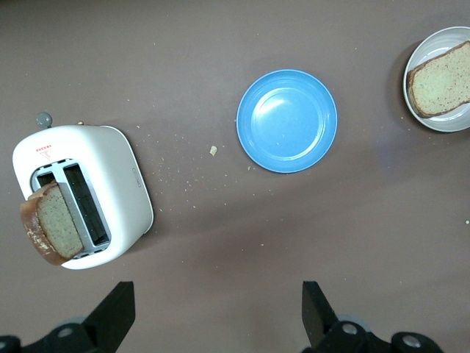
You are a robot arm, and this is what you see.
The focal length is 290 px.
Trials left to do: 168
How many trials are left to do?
168 trials

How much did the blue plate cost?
I can't tell the plate's price from the photo.

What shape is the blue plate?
The blue plate is round.

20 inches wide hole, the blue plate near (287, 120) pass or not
Yes

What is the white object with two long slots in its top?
It is a toaster.

